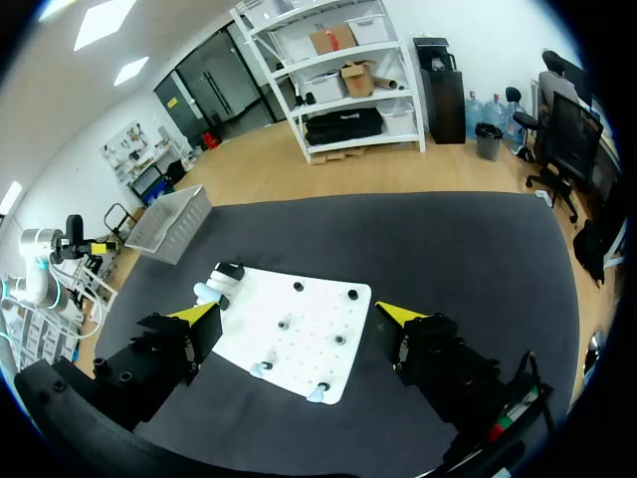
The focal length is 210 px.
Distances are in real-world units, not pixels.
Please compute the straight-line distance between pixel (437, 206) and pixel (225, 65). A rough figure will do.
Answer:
4.1 m
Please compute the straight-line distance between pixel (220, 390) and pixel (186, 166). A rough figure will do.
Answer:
4.7 m
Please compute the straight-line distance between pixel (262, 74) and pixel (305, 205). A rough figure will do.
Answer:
3.6 m
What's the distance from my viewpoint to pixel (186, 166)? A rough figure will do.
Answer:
3.9 m
